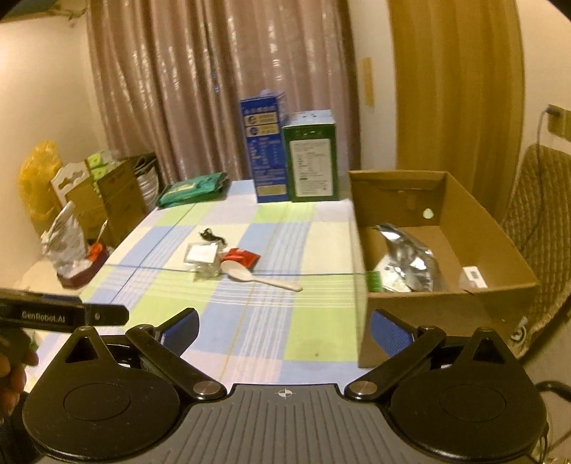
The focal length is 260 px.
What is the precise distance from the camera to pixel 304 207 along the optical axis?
2.207 ft

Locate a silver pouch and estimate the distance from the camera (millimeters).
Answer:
(406,261), 366 millimeters

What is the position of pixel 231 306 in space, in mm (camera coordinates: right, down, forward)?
(-88, 96, 429)

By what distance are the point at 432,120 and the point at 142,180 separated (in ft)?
5.196

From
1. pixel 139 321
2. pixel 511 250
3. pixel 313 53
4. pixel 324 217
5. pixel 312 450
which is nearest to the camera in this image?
pixel 312 450

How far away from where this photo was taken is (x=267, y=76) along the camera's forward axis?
53.56 inches

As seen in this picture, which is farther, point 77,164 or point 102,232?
point 77,164

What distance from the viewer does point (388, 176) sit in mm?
483

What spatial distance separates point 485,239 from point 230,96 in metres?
1.546

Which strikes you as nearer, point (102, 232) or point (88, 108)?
point (102, 232)

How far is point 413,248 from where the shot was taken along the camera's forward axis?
36.3 cm

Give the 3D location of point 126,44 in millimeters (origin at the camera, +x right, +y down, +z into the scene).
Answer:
(-1093, -1402, 1193)

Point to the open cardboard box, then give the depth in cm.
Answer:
[481,250], 33.9 cm

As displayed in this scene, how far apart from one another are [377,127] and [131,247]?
99.2 cm

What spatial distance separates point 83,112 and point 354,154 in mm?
2031

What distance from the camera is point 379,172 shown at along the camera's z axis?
48.3 centimetres

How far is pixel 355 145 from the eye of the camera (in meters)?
1.495

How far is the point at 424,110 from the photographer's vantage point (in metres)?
0.649

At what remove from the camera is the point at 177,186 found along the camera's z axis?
80.9 centimetres
